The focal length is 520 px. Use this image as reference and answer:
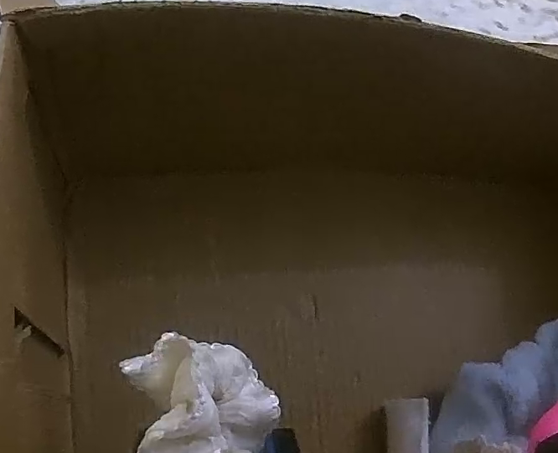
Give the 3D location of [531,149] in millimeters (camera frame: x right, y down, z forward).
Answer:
(130, -43, 242)

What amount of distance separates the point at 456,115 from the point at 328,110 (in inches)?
2.25

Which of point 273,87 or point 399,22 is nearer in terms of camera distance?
point 399,22

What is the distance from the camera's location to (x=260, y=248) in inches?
9.00

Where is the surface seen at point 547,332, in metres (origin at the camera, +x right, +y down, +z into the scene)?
(0.123, 0.043, 0.209)

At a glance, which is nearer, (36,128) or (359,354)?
(36,128)

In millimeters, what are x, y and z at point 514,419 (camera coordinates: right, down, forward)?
(98, 74, 185)

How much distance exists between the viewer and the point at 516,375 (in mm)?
192

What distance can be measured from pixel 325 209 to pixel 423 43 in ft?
0.327

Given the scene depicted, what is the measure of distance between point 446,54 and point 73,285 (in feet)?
0.566

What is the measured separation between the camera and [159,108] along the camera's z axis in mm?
183

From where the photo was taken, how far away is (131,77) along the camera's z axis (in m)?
0.164

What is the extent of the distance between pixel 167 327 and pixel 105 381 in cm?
3.4

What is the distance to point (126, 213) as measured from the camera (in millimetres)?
220

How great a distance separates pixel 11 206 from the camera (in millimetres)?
127

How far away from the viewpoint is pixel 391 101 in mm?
199

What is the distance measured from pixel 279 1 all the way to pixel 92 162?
1.233 feet

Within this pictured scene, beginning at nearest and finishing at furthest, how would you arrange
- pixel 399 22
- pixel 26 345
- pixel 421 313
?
pixel 26 345
pixel 399 22
pixel 421 313

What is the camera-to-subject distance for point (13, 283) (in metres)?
0.125

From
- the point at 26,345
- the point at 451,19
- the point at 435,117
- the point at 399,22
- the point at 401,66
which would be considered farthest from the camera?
the point at 451,19

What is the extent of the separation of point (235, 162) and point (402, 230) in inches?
3.44

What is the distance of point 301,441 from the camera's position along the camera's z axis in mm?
199
